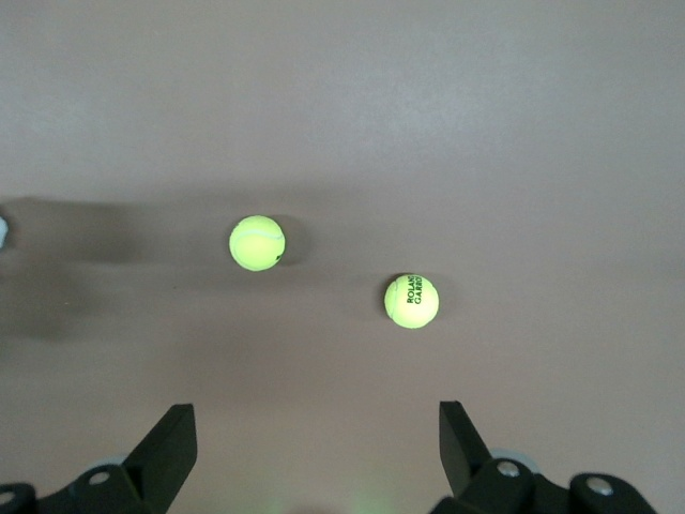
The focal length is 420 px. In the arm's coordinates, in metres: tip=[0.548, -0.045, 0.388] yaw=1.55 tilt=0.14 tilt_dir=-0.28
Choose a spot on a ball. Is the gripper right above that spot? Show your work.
Ball: at (412, 302)
Going straight down, the gripper lands at: (344, 228)
Offset right in the picture: about 0.084 m
Offset up in the picture: about -0.081 m
Picture right, in the arm's axes = (cos(yaw), sin(yaw)) = (cos(1.55), sin(1.55)) = (0.021, 1.000)
Picture up, in the arm's axes = (-sin(yaw), cos(yaw)) = (-1.000, 0.021)
Move = offset right * picture right + offset up * picture up = 0.084 * (0.021, 1.000) + (-0.081) * (-1.000, 0.021) = (0.083, 0.082) m
Target = tip + move = (0.548, -0.045) + (0.083, 0.082) = (0.631, 0.037) m
Length of the move = sqrt(0.083^2 + 0.082^2) = 0.117 m
Lined up (within 0.02 m)? 0.117 >= 0.02, so no
